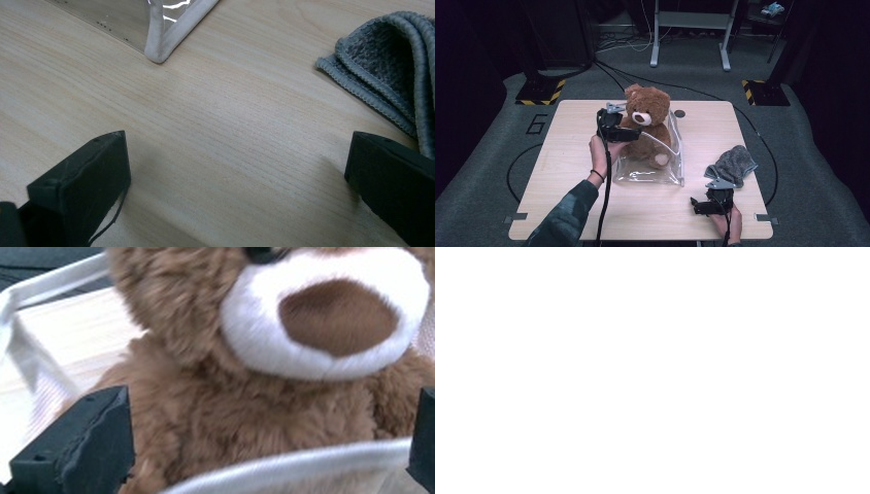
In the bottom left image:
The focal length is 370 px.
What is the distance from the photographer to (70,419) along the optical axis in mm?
80

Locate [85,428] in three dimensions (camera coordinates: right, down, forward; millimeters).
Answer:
(-26, 12, 75)

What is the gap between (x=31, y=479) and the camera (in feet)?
0.209

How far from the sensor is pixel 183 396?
0.170m

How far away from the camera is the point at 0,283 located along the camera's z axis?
143.5cm

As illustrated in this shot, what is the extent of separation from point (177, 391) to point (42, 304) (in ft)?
1.040

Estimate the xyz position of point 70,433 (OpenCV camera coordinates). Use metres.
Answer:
(-0.028, 0.012, 0.073)

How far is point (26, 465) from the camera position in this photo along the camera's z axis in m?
0.063

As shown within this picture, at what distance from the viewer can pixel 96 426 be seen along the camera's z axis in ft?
0.256

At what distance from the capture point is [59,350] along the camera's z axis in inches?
14.86

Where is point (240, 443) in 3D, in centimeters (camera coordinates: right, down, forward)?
(1.1, 3.4, 16.9)

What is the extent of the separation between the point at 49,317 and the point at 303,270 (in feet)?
1.139

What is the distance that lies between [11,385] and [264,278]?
0.302 m

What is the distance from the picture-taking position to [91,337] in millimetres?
391

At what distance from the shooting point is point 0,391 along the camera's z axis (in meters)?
0.345
